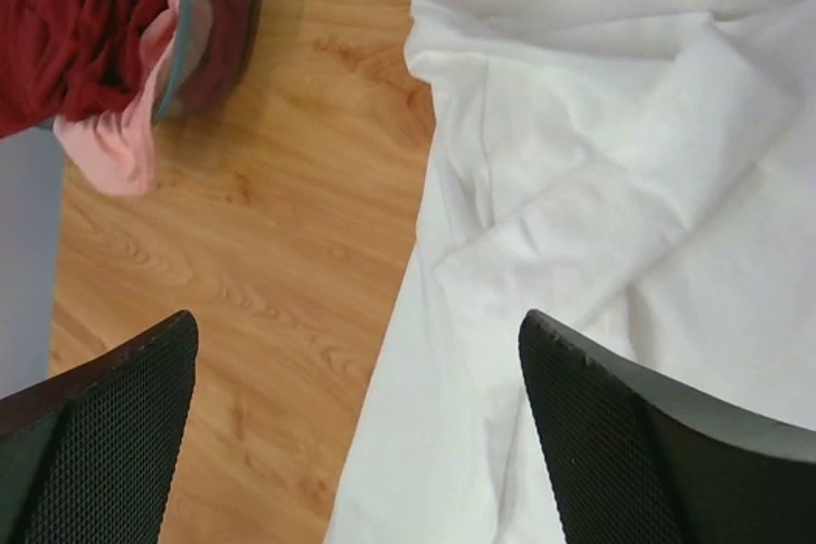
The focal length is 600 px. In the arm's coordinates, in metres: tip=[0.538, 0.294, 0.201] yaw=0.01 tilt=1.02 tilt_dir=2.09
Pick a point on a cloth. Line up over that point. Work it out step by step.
Cloth: at (647, 168)
Where the gripper would land: (592, 277)
Error right in the image ~ 0.025 m
Error up in the image ~ 0.050 m
Image right, in the arm's axes = (cos(yaw), sin(yaw)) = (cos(0.01), sin(0.01)) = (1.000, 0.010)
Image up, in the arm's axes = (-sin(yaw), cos(yaw)) = (-0.010, 1.000)
Move = error right * image right + error up * image up = 0.025 * (1.000, 0.010) + 0.050 * (-0.010, 1.000) = (0.025, 0.050) m
Goal = tip + move = (0.538, 0.294) + (0.025, 0.050) = (0.563, 0.344) m
Length of the move = sqrt(0.025**2 + 0.050**2) = 0.056 m
Already lined up (within 0.02 m)? 0.056 >= 0.02, so no
